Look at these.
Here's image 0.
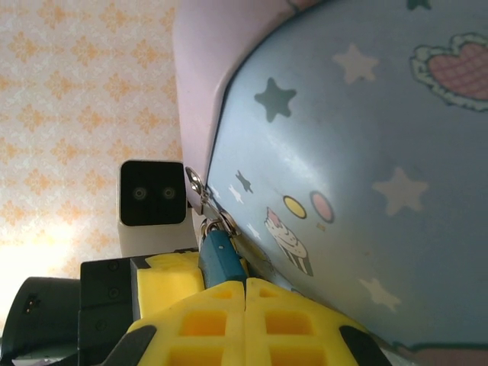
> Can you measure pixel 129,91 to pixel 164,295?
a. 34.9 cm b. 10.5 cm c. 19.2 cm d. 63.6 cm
d
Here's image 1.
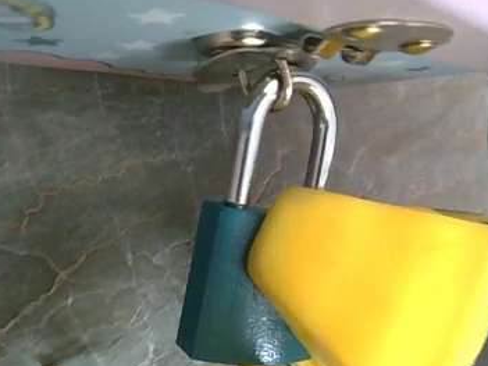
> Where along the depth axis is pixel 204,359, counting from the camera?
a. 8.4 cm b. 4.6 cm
a
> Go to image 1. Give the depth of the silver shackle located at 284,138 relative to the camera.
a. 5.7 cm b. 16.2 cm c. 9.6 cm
b
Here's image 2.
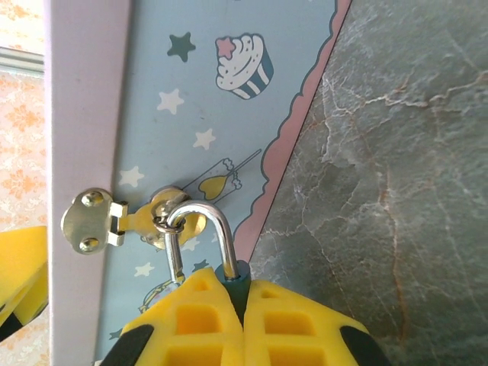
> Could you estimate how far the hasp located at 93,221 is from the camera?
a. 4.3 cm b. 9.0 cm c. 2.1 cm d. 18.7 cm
b
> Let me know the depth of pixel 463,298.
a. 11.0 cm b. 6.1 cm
b
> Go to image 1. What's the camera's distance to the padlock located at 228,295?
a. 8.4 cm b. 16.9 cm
a
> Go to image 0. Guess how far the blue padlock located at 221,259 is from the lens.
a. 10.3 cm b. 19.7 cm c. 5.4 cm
a
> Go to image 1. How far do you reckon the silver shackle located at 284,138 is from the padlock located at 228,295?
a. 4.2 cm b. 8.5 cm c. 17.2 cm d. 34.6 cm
b
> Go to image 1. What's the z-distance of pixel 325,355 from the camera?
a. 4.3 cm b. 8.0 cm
b
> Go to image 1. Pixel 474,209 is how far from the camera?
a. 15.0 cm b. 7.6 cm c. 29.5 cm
c
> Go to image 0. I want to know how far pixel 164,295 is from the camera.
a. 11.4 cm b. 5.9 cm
a
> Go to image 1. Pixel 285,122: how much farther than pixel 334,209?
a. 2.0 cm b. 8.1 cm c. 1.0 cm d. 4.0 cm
b
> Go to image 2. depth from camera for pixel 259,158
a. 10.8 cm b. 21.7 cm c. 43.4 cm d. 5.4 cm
a
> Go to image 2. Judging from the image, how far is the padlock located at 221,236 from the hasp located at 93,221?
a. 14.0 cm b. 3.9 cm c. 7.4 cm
b
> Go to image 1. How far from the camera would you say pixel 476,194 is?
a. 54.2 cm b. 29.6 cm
b
